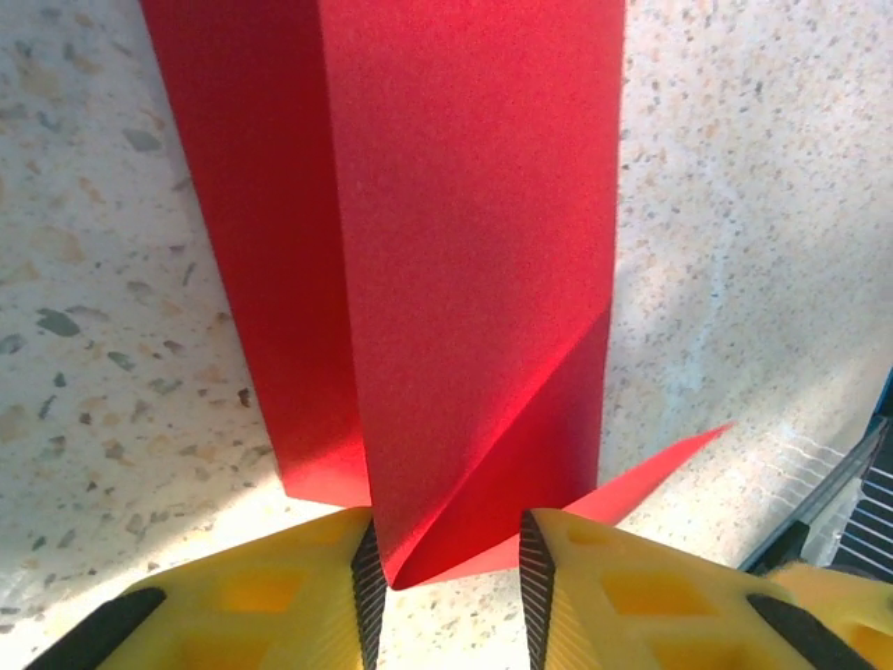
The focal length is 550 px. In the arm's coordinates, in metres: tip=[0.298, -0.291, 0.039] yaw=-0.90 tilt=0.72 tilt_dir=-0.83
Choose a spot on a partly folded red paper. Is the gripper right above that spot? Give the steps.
Partly folded red paper: at (475, 251)
Spot straight below the gripper: (407, 493)
Offset right in the picture ≈ 0.023 m
Offset up in the picture ≈ 0.040 m
Picture right, in the arm's axes = (cos(yaw), sin(yaw)) = (cos(-0.90), sin(-0.90)) = (0.622, -0.783)
Picture up, in the arm's axes = (-sin(yaw), cos(yaw)) = (0.783, 0.622)
Move = offset right · picture right + offset up · picture up = 0.023 · (0.622, -0.783) + 0.040 · (0.783, 0.622) = (0.046, 0.007) m
Goal = tip + move = (0.298, -0.291) + (0.046, 0.007) = (0.344, -0.284) m
Distance to move = √(0.046² + 0.007²) = 0.047 m
Lined up (within 0.02 m)? 0.047 ≥ 0.02, so no
